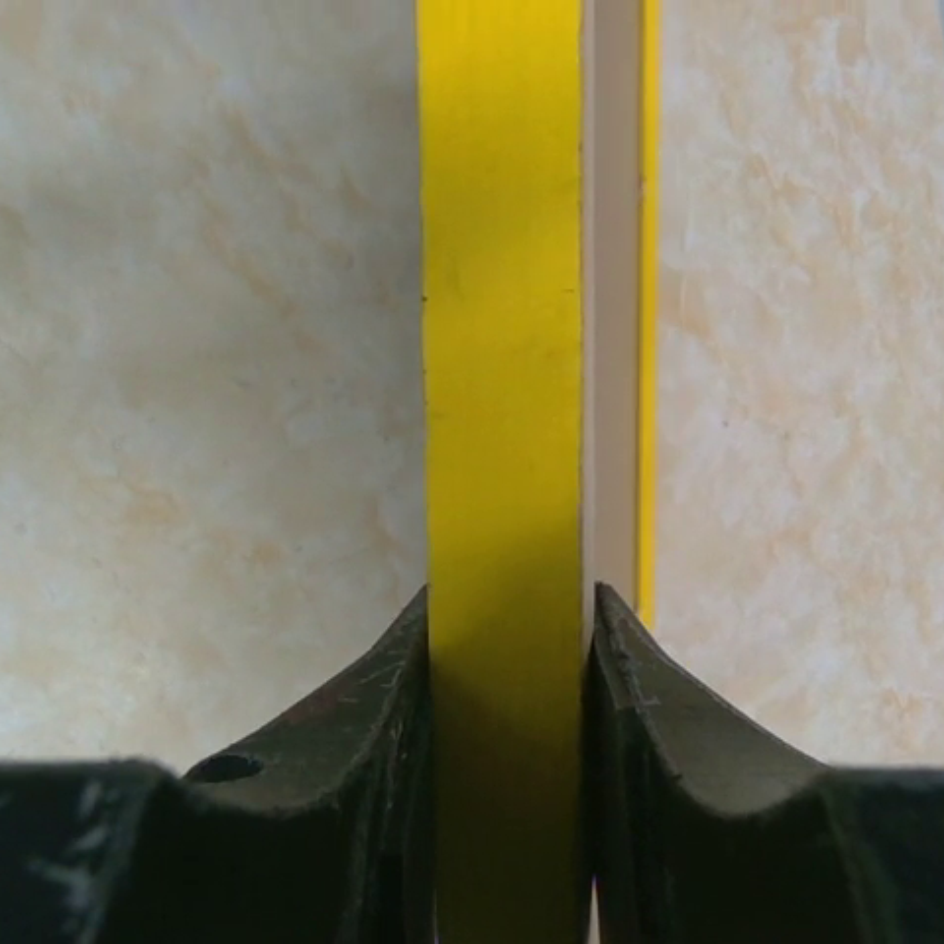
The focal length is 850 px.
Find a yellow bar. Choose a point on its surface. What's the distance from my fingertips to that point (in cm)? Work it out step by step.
Where the fingertips would meet: pixel (522, 595), depth: about 14.9 cm
Yellow bar: pixel (494, 44), depth: about 9.8 cm
Ahead = object depth - fingertip depth = 9.8 - 14.9 = -5.1 cm
Right of the fingertips: about -0.2 cm
Down from the fingertips: about -7.0 cm
Total distance = sqrt(ahead^2 + right^2 + down^2) = sqrt((-5.1)^2 + (-0.2)^2 + (-7.0)^2) = 8.7 cm
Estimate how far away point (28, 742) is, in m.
0.327
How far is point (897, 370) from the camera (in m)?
0.535
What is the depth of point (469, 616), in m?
0.107
